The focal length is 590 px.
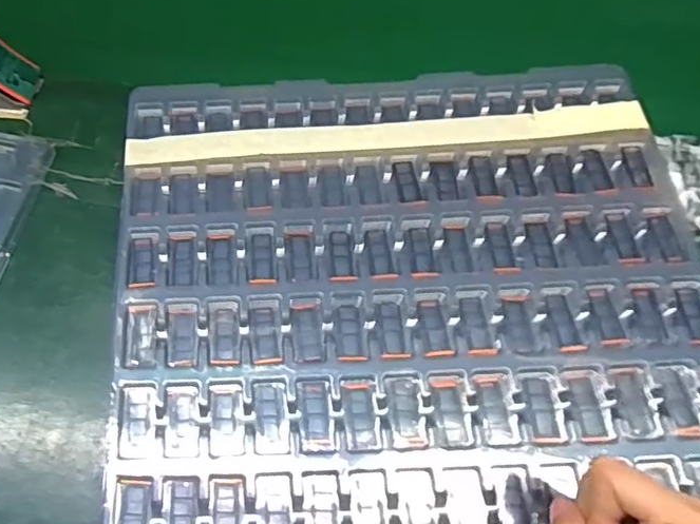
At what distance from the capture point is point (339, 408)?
0.372 meters

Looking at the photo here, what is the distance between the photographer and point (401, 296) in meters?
0.407

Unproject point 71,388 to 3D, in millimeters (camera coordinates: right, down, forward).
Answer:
(-184, 84, 360)

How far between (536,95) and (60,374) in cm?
41.6

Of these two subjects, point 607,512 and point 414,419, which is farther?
point 414,419

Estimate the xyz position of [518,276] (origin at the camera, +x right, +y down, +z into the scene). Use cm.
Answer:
(10.9, 1.0, 42.7)

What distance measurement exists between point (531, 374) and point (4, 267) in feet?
1.196

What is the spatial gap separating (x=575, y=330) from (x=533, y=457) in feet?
0.294

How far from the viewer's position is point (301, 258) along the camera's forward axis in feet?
1.367

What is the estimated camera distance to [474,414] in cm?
38.3

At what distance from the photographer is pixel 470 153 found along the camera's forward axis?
469 mm

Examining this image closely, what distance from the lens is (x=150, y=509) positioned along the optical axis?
327 mm

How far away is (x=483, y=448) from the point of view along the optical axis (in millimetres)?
375

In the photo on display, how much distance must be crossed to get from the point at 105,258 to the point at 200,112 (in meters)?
0.140

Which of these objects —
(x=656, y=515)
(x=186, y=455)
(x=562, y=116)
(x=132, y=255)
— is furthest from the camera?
(x=562, y=116)

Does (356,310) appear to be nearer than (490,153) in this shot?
Yes

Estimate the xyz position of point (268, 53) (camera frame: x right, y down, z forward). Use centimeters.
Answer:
(-21.9, -53.9, 151.8)

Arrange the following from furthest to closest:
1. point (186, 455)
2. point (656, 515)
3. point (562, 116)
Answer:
point (562, 116), point (186, 455), point (656, 515)

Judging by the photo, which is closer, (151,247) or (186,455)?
(186,455)

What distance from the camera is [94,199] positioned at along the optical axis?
0.421 meters

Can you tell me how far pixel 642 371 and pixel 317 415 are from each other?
205mm

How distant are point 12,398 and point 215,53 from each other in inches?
51.06

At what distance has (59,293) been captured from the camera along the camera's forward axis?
1.275 ft
